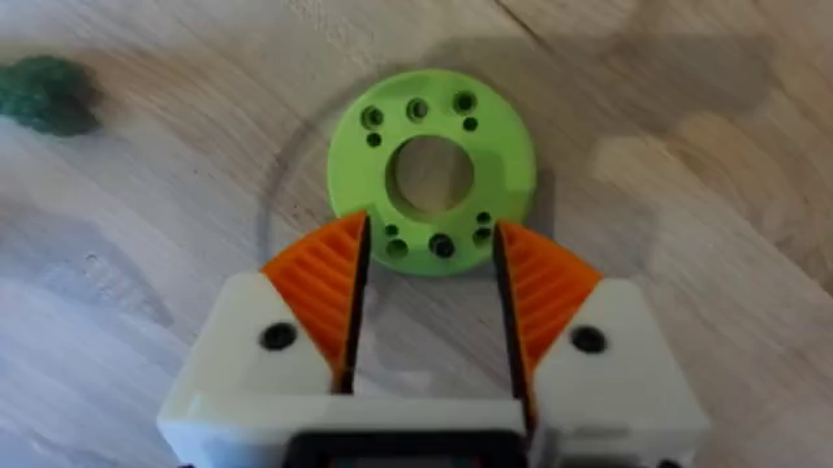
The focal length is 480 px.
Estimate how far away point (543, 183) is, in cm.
22.6
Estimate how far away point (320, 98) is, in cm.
22.4
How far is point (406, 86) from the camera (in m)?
0.20
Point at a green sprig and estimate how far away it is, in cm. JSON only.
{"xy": [50, 94], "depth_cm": 20.5}
